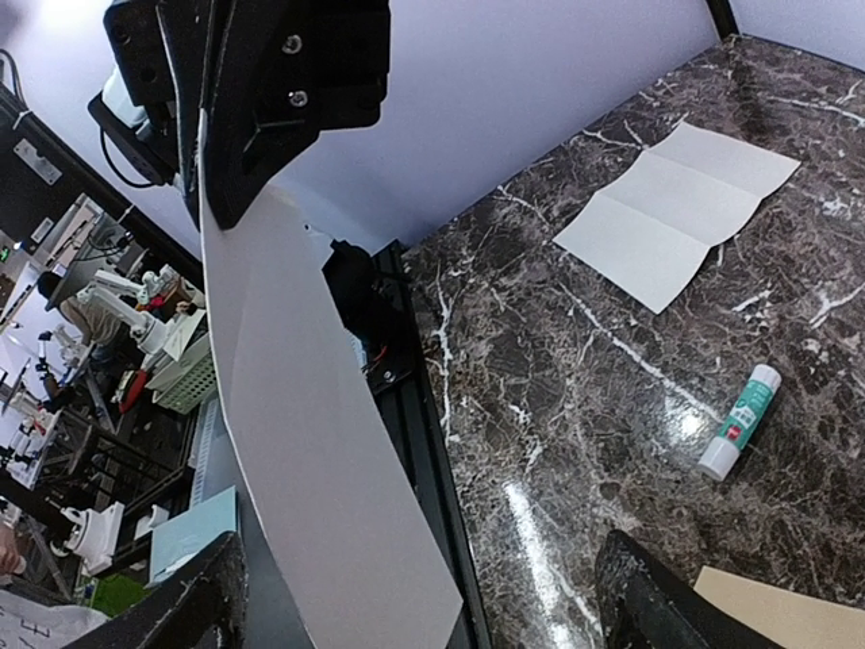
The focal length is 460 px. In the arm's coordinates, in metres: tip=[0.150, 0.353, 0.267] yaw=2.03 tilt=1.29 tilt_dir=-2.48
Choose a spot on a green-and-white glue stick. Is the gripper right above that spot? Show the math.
Green-and-white glue stick: at (722, 453)
Spot straight below the gripper: (637, 626)
Gap right in the picture ≈ 0.087 m
Gap up in the picture ≈ 0.095 m
Picture right, in the arm's axes = (cos(yaw), sin(yaw)) = (cos(2.03), sin(2.03)) = (-0.443, 0.896)
Picture up, in the arm's axes = (-sin(yaw), cos(yaw)) = (-0.896, -0.443)
Move = gap right * picture right + gap up * picture up = 0.087 * (-0.443, 0.896) + 0.095 * (-0.896, -0.443) = (-0.124, 0.036) m
Target = tip + move = (0.150, 0.353) + (-0.124, 0.036) = (0.026, 0.389) m
Distance to move = sqrt((-0.124)^2 + 0.036^2) = 0.129 m
Lined up (within 0.02 m)? 0.129 >= 0.02, so no
